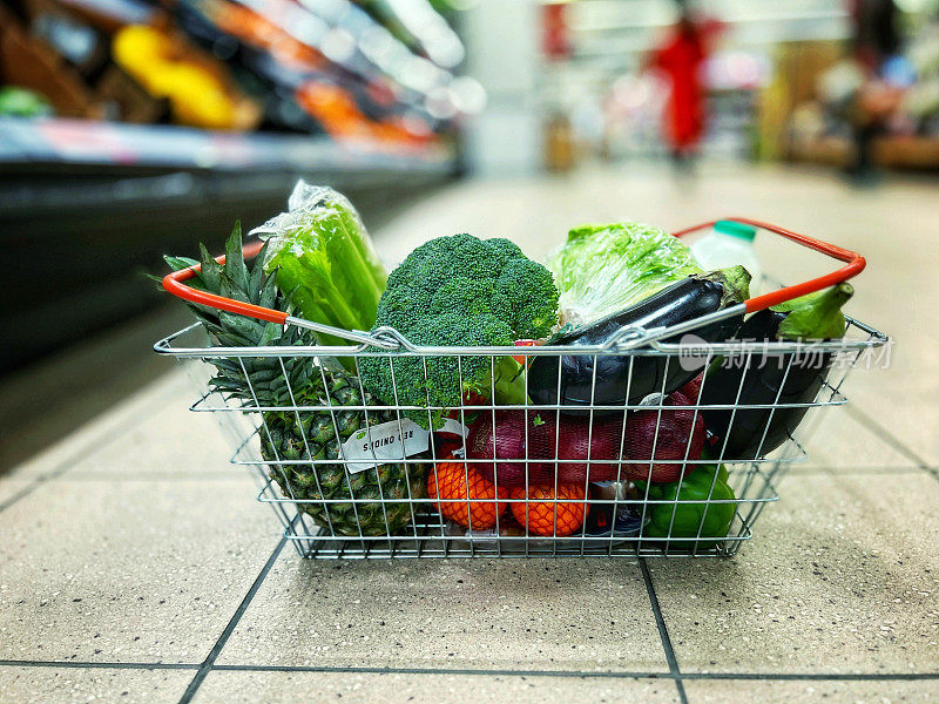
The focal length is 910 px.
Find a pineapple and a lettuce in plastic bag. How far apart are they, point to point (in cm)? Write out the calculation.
Pineapple: at (305, 392), depth ~ 58.8 cm
Lettuce in plastic bag: at (325, 259), depth ~ 63.4 cm
Offset across the image ~ 9.1 cm
Depth offset = 63.4 - 58.8 = 4.6 cm
Straight-line distance = sqrt(offset across the image**2 + depth offset**2) = sqrt(9.1**2 + 4.6**2) = 10.2 cm
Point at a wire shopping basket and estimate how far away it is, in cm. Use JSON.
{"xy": [531, 441], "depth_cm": 59.0}
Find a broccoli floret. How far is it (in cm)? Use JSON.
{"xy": [460, 317], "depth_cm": 55.0}
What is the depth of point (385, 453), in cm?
59.5
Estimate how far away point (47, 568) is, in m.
0.653
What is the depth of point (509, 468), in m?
0.599
